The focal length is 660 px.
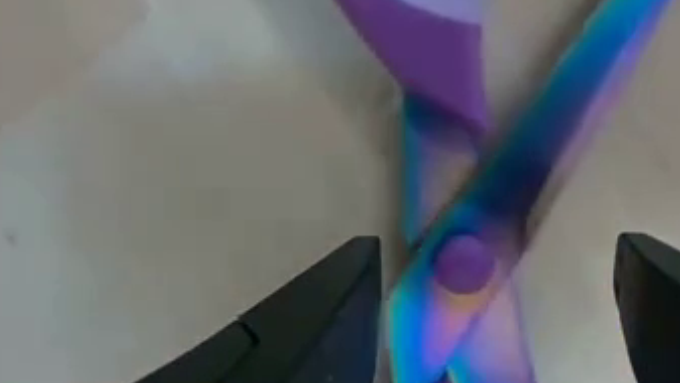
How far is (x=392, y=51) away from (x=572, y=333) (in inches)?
2.46

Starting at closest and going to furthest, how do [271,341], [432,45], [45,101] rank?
[271,341]
[432,45]
[45,101]

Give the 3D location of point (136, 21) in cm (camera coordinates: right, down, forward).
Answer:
(-3.3, -2.8, 11.3)

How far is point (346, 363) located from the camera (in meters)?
0.085

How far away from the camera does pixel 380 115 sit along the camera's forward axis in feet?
0.367

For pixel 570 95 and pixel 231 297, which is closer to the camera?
pixel 570 95

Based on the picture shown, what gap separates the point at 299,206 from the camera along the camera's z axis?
118mm

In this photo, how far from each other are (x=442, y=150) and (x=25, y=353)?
86 millimetres

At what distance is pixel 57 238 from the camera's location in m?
0.125

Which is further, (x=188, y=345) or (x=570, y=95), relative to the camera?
(x=188, y=345)

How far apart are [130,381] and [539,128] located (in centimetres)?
8.9

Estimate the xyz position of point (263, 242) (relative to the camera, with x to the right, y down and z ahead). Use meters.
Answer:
(-0.013, 0.009, 0.121)

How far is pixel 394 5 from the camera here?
0.096m

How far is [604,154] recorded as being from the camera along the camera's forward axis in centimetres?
10.8

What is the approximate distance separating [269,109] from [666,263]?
68 millimetres

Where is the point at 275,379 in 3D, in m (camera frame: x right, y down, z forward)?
(-0.006, 0.018, 0.065)

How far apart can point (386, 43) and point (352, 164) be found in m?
0.024

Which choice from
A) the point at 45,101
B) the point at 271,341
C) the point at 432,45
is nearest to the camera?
the point at 271,341

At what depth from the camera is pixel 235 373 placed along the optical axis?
0.220ft

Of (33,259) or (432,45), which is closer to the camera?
(432,45)

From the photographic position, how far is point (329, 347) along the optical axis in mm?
78

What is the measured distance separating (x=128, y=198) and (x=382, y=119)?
1.82 inches

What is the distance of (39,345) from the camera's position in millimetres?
132
